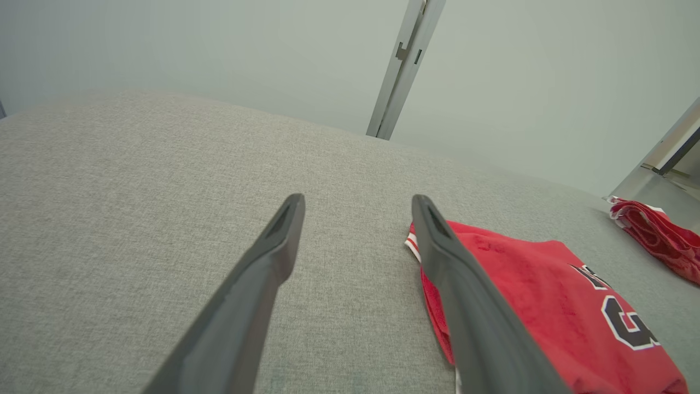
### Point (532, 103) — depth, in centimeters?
77.5 centimeters

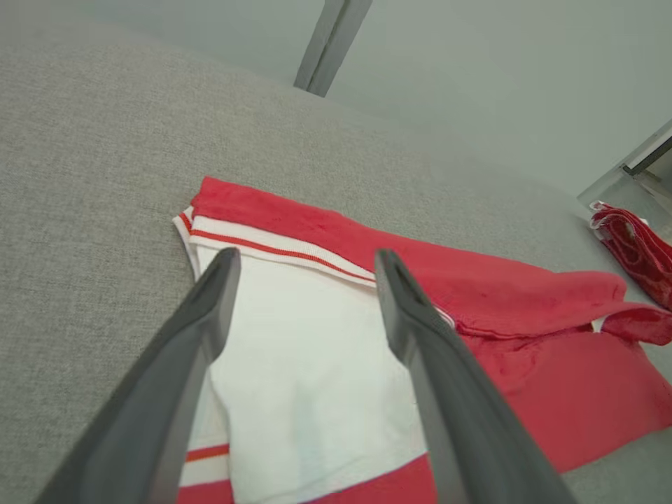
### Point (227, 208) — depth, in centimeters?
19.2 centimeters

